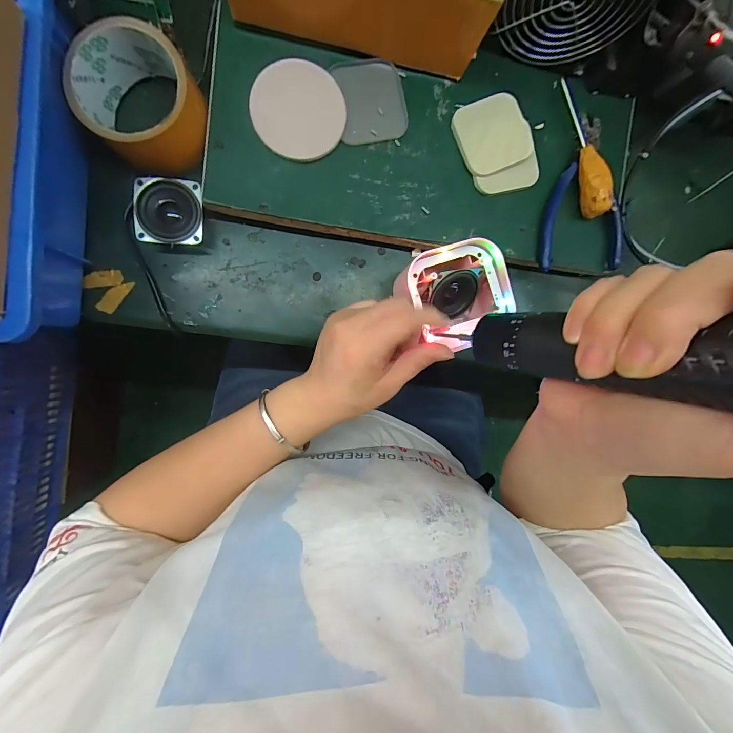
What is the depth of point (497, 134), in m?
0.308
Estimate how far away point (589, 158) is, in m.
0.316
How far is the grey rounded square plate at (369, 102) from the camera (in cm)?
29.5
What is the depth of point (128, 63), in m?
0.244
